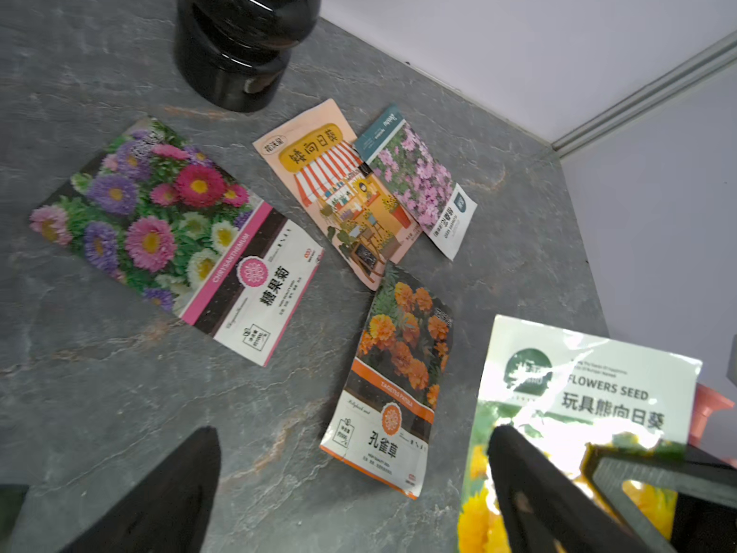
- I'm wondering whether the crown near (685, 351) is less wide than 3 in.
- I don't see the crown anywhere in the frame.
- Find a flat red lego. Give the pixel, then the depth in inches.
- I don't see the flat red lego anywhere in the frame.
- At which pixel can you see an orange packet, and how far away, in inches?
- (401, 369), 11.7 in
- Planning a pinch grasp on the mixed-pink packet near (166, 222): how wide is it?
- around 4.5 in
